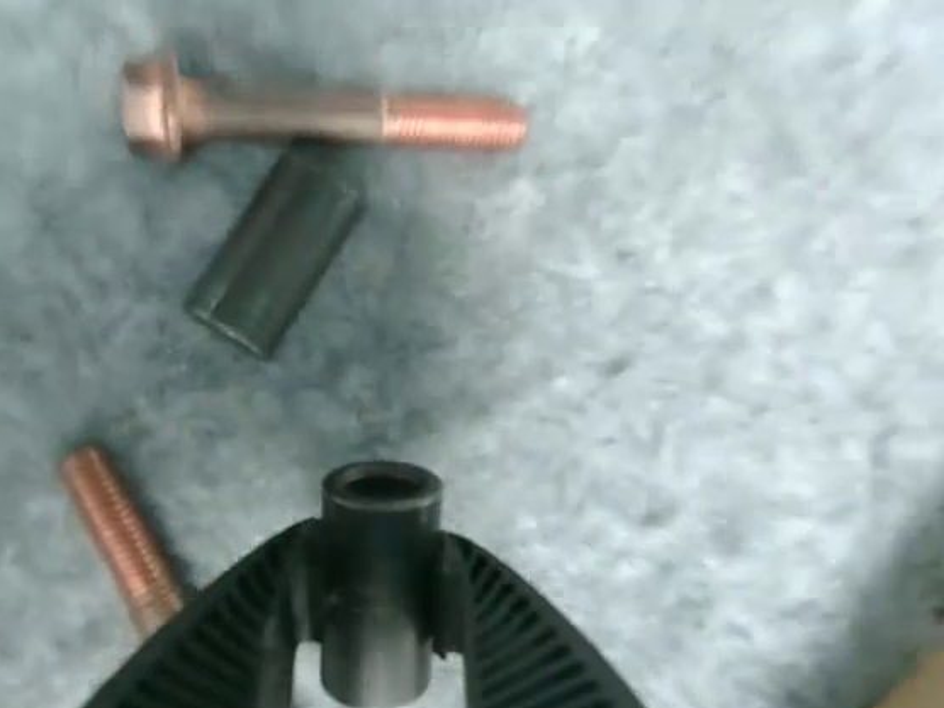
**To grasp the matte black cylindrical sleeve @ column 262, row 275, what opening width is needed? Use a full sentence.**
A grasp on the matte black cylindrical sleeve @ column 262, row 275 requires a jaw opening of about 1.7 centimetres.

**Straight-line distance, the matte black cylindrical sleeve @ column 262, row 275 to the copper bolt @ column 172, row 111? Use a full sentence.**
Measured point to point, the matte black cylindrical sleeve @ column 262, row 275 and the copper bolt @ column 172, row 111 are 3.1 centimetres apart.

